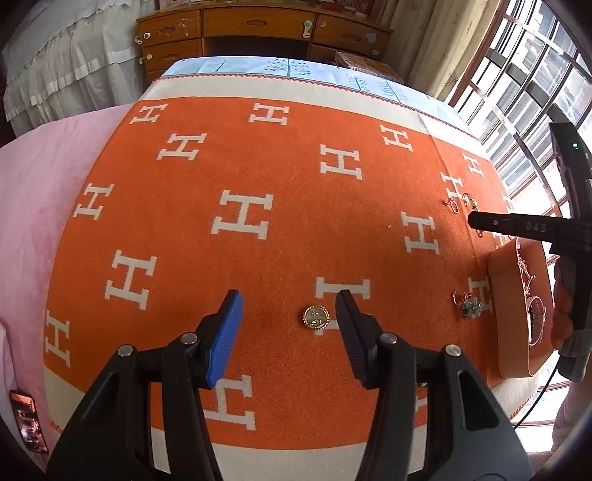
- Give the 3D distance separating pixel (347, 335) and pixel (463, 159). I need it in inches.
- approx 14.6 in
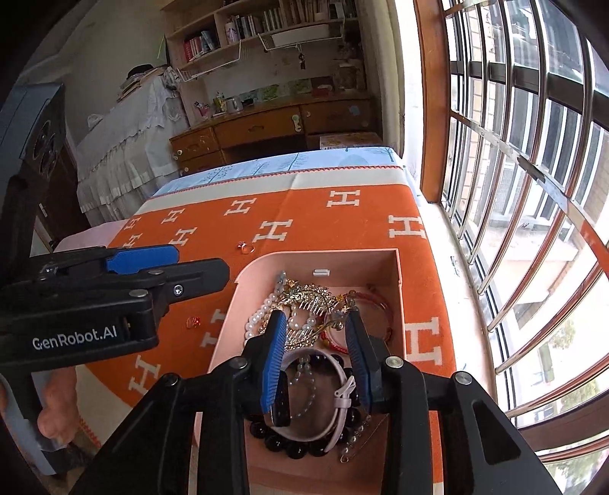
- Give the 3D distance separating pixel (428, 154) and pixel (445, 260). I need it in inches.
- approx 15.7 in
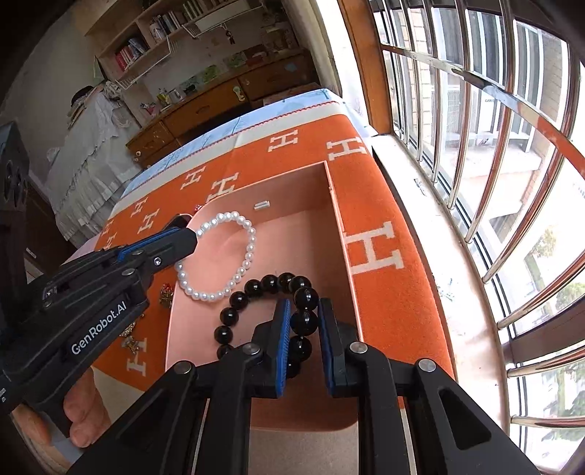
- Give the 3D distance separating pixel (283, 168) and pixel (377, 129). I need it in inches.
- approx 29.8 in
